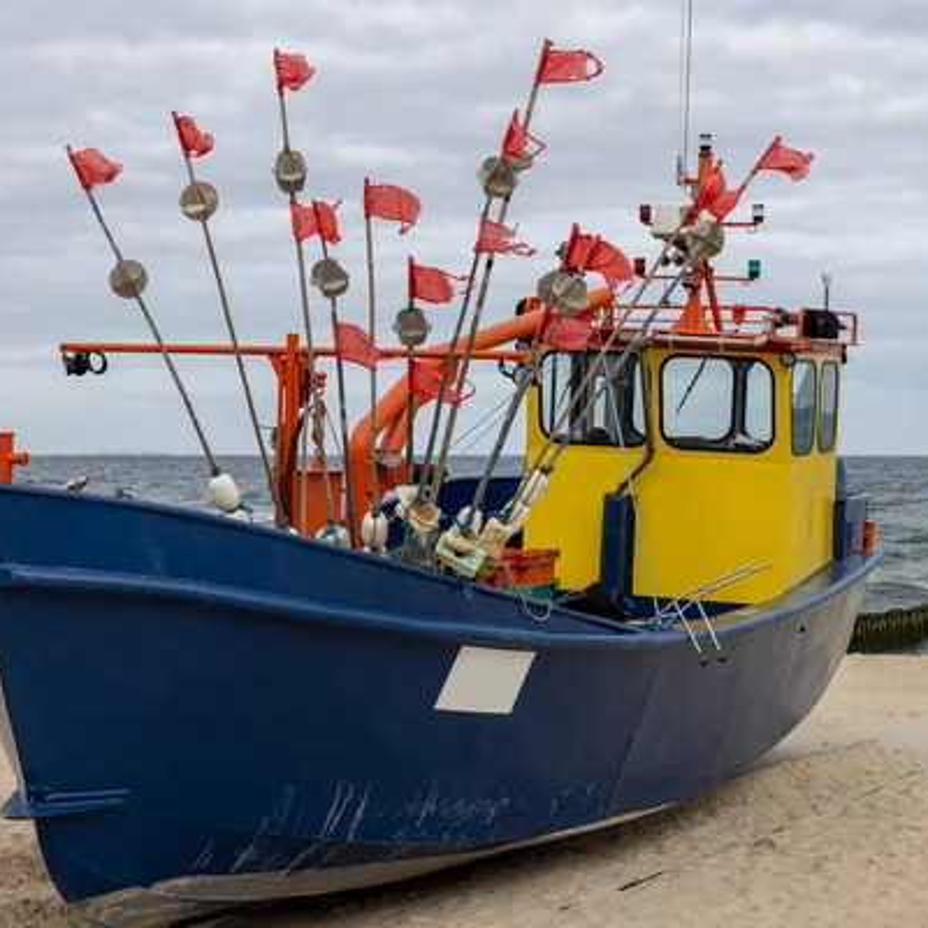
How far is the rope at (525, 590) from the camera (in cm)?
676.2
